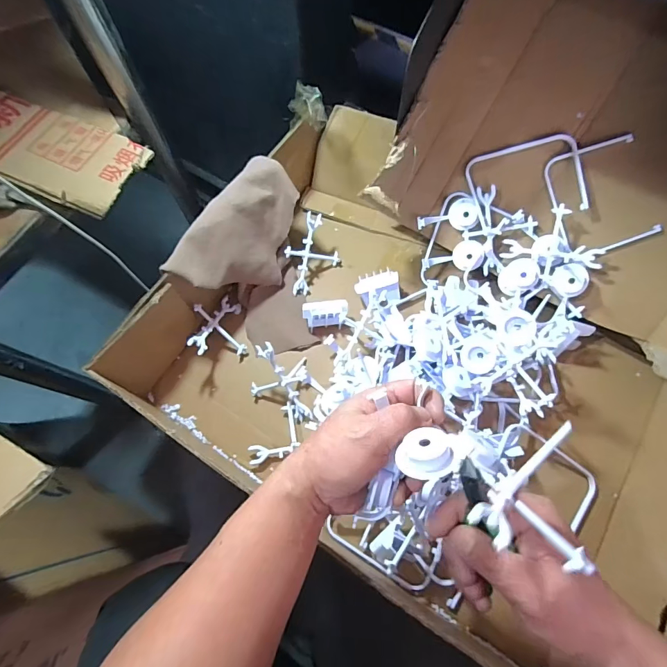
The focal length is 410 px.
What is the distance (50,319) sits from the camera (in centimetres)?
94.3

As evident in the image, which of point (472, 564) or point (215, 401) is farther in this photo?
point (215, 401)

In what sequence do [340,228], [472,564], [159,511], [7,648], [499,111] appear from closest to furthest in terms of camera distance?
1. [472,564]
2. [7,648]
3. [499,111]
4. [340,228]
5. [159,511]

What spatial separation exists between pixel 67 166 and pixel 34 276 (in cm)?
55.0

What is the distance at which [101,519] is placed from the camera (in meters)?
0.617

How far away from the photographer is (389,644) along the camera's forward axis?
2.279 ft

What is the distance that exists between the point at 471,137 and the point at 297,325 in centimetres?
33.9

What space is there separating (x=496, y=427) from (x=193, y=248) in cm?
44.0

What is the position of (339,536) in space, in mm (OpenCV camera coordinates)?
(7, 240, 483)

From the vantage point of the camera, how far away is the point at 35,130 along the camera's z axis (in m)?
0.490

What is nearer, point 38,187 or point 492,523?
point 492,523

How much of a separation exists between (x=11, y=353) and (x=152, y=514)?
0.398 m

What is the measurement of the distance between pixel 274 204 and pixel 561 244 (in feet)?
1.230

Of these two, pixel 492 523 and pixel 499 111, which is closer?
pixel 492 523

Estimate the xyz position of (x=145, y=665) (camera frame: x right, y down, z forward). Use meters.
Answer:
(-0.107, 0.190, 0.233)

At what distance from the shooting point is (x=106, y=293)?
3.427 ft

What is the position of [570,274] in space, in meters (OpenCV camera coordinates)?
(0.293, -0.073, 0.505)

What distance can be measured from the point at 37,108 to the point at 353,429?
1.852ft

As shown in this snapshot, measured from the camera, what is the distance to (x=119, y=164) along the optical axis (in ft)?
1.569

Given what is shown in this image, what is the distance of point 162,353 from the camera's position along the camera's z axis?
0.547 metres

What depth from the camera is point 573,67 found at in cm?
49.8

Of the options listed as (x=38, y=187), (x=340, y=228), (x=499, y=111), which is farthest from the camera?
(x=340, y=228)

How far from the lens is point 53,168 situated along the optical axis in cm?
47.0
